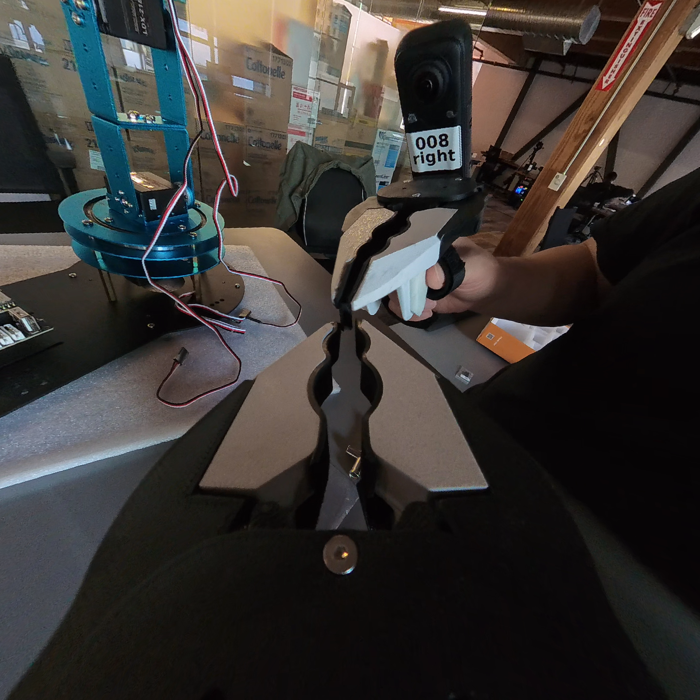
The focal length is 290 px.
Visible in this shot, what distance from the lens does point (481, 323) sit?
3.769ft

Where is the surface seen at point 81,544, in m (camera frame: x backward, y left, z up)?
(-0.152, 0.139, -0.101)

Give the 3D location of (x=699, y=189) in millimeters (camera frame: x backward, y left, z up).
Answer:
(-250, -298, 137)

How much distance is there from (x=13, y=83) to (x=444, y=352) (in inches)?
90.83

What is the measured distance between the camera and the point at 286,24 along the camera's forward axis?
1.96 meters

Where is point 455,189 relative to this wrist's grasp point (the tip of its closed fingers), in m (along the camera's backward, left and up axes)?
(-0.049, -0.073, 0.096)

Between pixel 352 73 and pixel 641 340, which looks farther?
pixel 352 73

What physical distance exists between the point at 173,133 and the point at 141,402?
216mm

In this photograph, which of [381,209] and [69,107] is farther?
[69,107]

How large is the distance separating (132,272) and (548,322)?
0.45 metres

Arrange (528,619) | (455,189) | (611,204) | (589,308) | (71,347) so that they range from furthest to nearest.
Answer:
1. (611,204)
2. (589,308)
3. (71,347)
4. (455,189)
5. (528,619)

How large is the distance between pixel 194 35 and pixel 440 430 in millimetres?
2687

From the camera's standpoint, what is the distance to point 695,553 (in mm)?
195

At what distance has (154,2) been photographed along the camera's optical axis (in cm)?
18.4

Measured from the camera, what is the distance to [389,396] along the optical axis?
89mm

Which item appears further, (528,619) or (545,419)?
(545,419)

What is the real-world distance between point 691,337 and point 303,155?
172.6 centimetres

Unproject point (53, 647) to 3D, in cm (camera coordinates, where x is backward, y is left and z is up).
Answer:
(-4.4, 4.4, -4.4)

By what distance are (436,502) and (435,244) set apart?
0.14m

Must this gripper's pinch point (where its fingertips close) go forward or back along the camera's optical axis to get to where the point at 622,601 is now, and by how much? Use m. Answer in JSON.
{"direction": "forward", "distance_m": 0.042}

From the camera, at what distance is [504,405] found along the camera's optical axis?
1.027 ft

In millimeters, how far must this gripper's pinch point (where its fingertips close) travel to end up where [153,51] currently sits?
252

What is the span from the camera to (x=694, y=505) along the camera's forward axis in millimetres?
194

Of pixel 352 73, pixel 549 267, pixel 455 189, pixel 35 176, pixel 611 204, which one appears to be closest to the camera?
pixel 455 189

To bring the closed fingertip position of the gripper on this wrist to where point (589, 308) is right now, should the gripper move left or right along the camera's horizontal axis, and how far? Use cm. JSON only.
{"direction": "right", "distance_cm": 30.3}

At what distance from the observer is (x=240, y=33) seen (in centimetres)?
185.5

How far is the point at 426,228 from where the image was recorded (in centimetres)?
16.8
